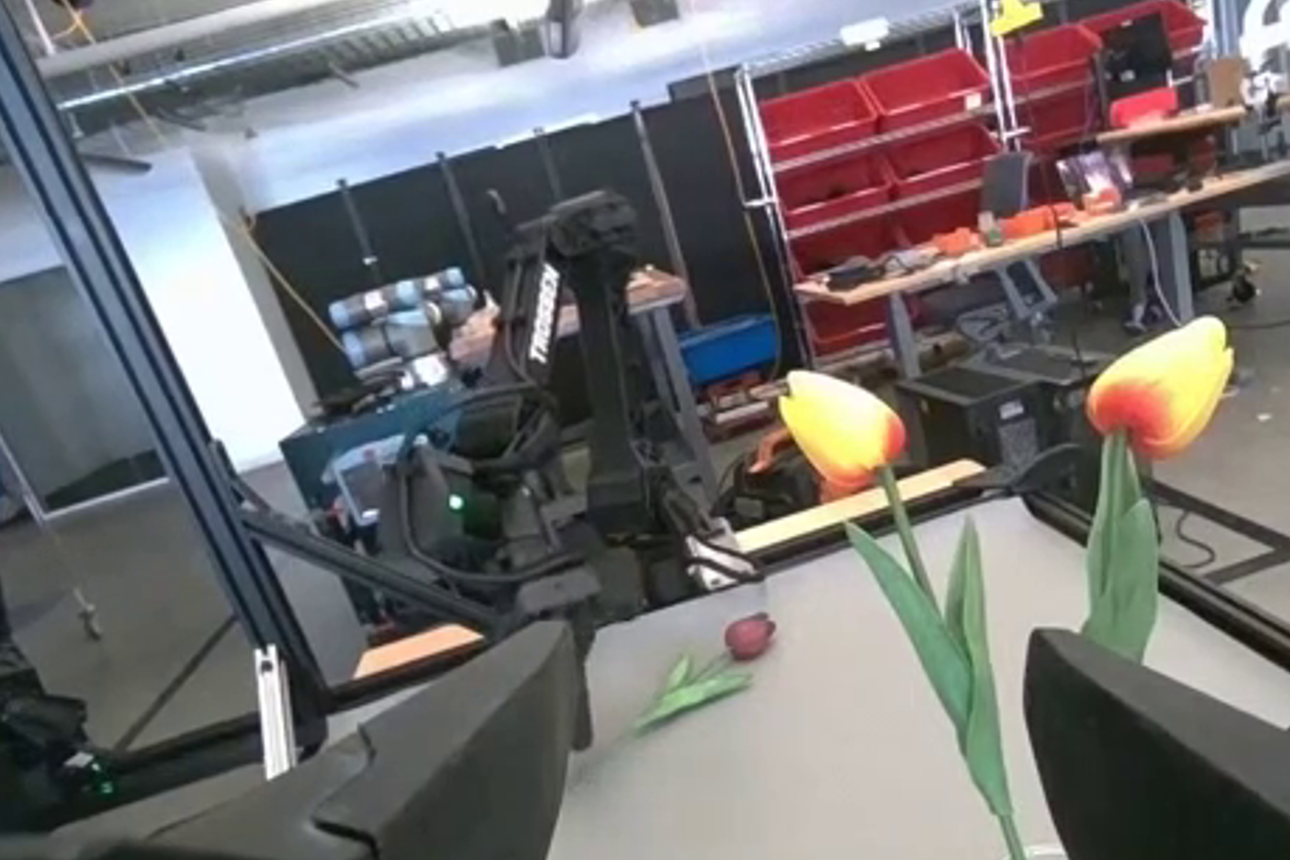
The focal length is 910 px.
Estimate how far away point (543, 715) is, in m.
0.09
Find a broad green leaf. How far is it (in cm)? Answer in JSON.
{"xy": [934, 647], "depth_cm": 31.5}
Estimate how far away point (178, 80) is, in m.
4.29
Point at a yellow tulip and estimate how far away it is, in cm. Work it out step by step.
Position in the image: (1153, 400)
Edge pixels: (1126, 429), (1223, 332)
Size in pixels = sqrt((1223 - 1126)**2 + (429 - 332)**2) = 137 px
Real size ~ 4.1 cm
Distance = focal length * real size / size in pixels = 910 * 4.1 / 137 = 27.2 cm
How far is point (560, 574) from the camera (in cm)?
63.4
